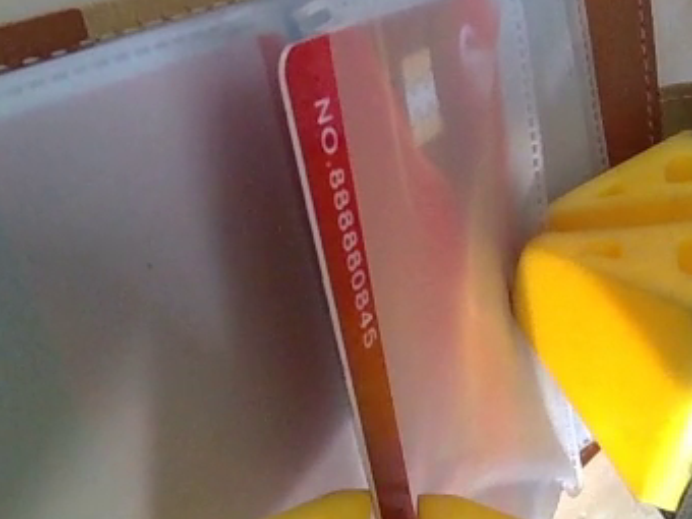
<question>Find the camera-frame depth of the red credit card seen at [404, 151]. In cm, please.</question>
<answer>9.8</answer>
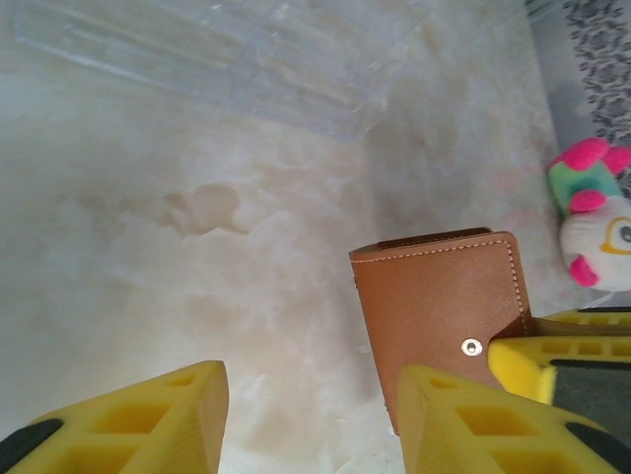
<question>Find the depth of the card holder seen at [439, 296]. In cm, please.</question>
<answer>18.1</answer>
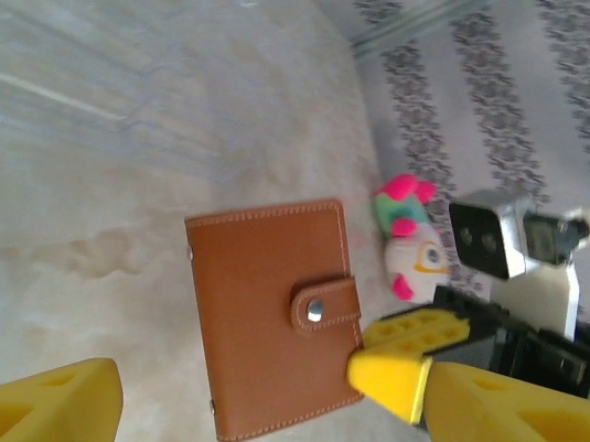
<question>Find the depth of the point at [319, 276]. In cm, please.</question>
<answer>21.1</answer>
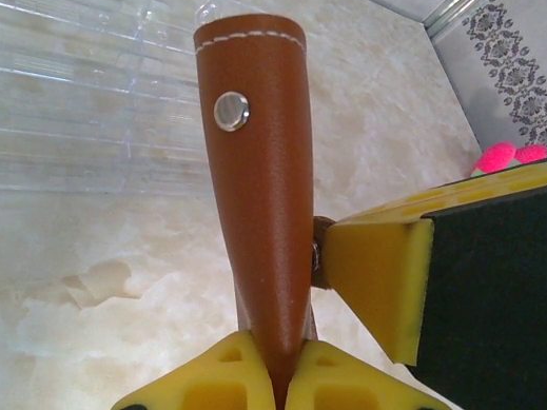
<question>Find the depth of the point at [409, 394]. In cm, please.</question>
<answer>6.6</answer>
